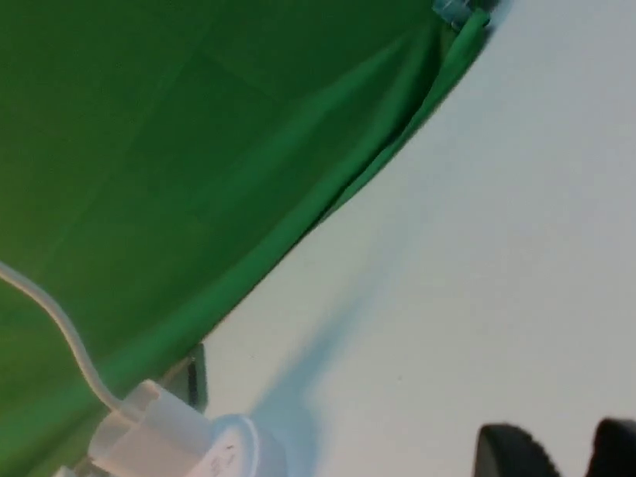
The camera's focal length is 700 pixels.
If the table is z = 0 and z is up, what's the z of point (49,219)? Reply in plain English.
Point (49,219) is 19.3 centimeters above the table.
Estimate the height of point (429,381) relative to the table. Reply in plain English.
Point (429,381) is 0.0 centimeters above the table.
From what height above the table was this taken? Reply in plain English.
The camera is 25.4 centimeters above the table.
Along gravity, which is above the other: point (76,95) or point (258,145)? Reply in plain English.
The one that's higher is point (76,95).
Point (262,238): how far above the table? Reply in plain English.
Relative to the table, the height of point (262,238) is 3.0 centimeters.
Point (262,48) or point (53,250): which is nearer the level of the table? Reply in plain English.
Of point (262,48) and point (53,250), point (262,48) is lower.
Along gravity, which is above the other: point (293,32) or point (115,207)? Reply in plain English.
The one that's higher is point (115,207).
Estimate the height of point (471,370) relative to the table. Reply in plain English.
Point (471,370) is 0.0 centimeters above the table.
